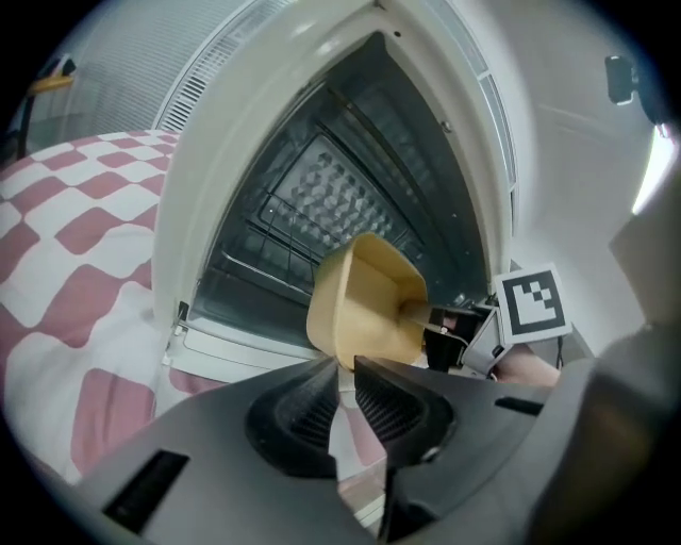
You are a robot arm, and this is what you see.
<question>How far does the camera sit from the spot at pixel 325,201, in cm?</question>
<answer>29.2</answer>
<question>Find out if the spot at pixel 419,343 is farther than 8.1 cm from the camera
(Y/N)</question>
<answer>Y</answer>
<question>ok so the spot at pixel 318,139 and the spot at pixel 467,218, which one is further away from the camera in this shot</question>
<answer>spot at pixel 318,139</answer>
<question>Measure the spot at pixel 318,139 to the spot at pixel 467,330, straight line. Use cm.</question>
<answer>33.6</answer>
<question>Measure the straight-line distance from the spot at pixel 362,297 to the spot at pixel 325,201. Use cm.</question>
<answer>20.6</answer>
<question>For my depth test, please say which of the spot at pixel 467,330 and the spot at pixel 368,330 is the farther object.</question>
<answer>spot at pixel 368,330</answer>
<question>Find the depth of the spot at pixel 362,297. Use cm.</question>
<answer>18.5</answer>
